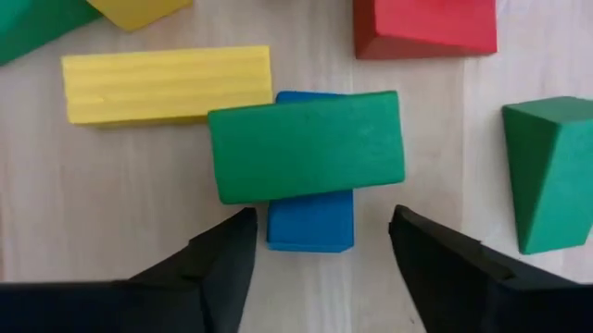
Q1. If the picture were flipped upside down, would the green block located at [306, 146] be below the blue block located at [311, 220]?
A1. Yes

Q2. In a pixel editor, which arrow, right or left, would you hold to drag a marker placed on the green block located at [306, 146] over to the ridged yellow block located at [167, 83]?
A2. Left

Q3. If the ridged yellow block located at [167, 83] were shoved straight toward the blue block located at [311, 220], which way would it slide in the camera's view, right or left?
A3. Right

